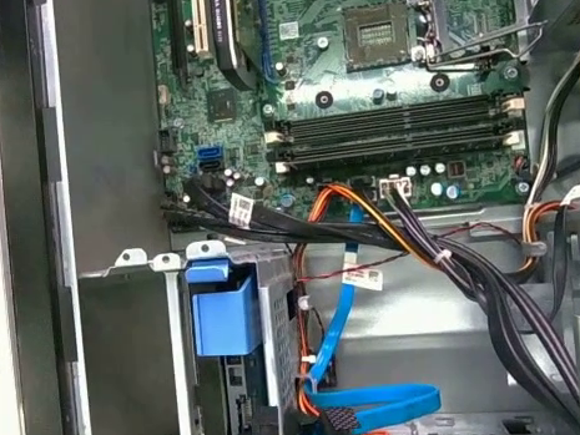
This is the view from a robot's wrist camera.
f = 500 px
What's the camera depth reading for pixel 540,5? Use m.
It's 0.29 m away.
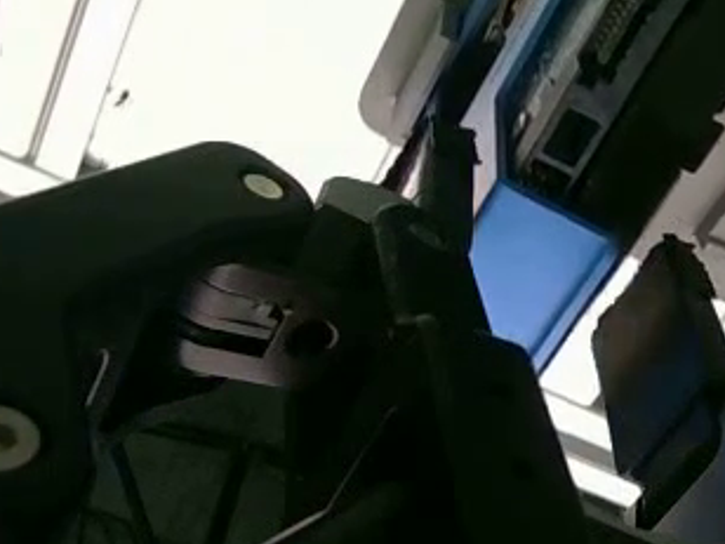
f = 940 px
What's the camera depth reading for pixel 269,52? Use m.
It's 0.30 m away.
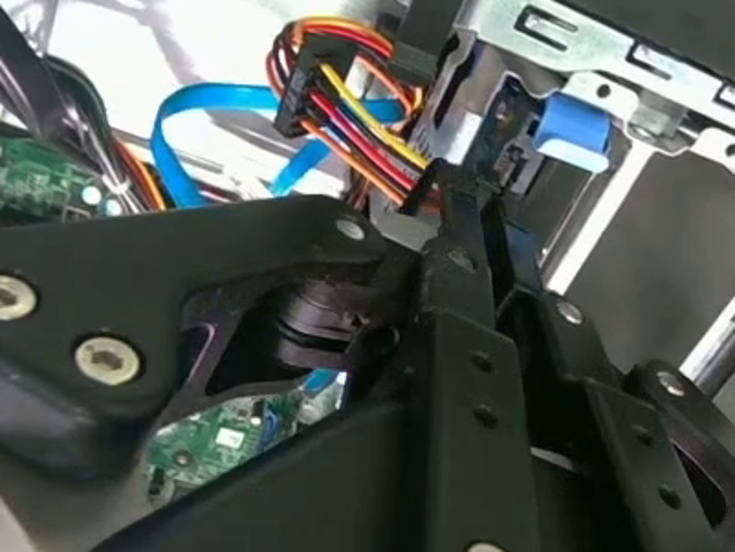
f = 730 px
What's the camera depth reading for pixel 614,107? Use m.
It's 0.16 m away.
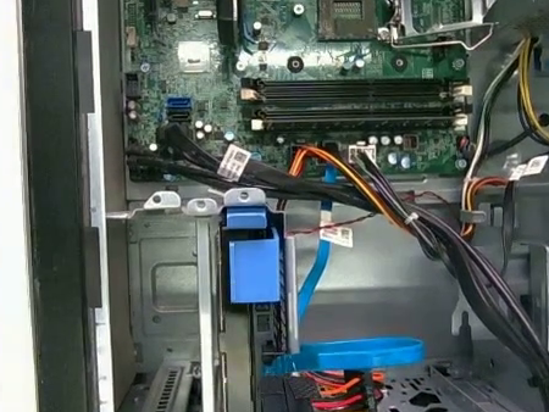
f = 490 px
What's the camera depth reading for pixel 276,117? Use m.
It's 0.33 m away.
